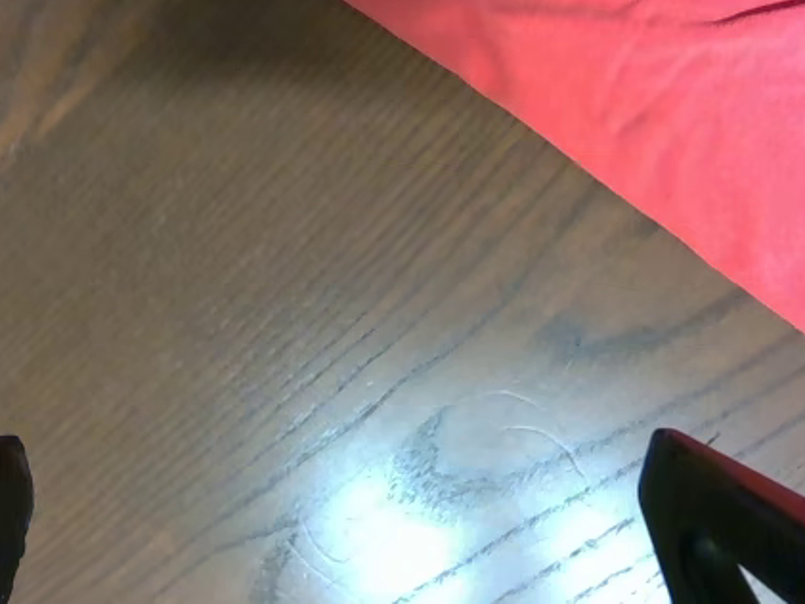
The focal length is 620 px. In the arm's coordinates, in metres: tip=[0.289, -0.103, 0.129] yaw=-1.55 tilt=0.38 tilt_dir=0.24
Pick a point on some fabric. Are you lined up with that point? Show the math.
Fabric: at (712, 48)
Going straight down, the gripper lands at: (364, 329)
Offset right in the picture ~ 0.119 m
Offset up in the picture ~ 0.100 m
Picture right, in the arm's axes = (cos(yaw), sin(yaw)) = (cos(-1.55), sin(-1.55)) = (0.021, -1.000)
Picture up, in the arm's axes = (-sin(yaw), cos(yaw)) = (1.000, 0.021)
Move = offset right * picture right + offset up * picture up = 0.119 * (0.021, -1.000) + 0.100 * (1.000, 0.021) = (0.102, -0.117) m
Target = tip + move = (0.289, -0.103) + (0.102, -0.117) = (0.391, -0.220) m
Length of the move = sqrt(0.102**2 + (-0.117)**2) = 0.155 m
Lined up (within 0.02 m)? 0.155 >= 0.02, so no
